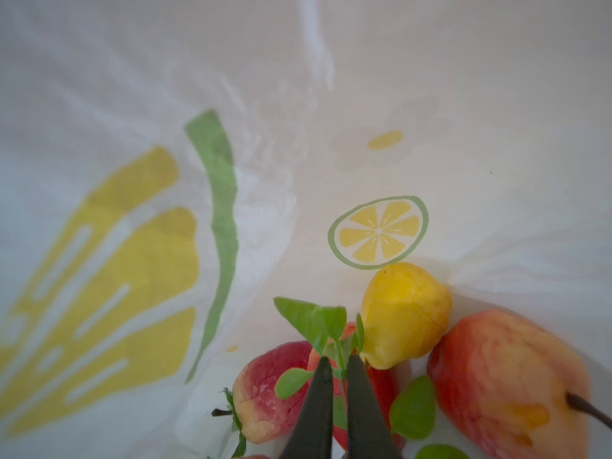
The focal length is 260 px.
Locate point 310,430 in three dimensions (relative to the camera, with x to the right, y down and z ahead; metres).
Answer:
(0.002, 0.045, 0.063)

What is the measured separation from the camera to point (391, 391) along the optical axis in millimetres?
150

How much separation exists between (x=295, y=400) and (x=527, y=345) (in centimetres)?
13.7

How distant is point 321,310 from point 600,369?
0.129m

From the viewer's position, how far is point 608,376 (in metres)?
0.097

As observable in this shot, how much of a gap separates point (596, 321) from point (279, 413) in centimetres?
18.7

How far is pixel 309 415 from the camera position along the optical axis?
67 millimetres

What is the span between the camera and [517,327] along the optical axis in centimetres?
12.0

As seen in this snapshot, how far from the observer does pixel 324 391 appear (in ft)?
0.246

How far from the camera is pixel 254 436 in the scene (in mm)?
189

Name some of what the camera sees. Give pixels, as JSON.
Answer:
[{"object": "lemon", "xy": [404, 314]}]

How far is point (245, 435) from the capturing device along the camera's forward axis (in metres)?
0.195

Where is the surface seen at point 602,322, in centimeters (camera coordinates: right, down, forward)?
(14.3, 4.2, 10.7)

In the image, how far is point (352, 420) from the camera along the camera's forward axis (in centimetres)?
6.5
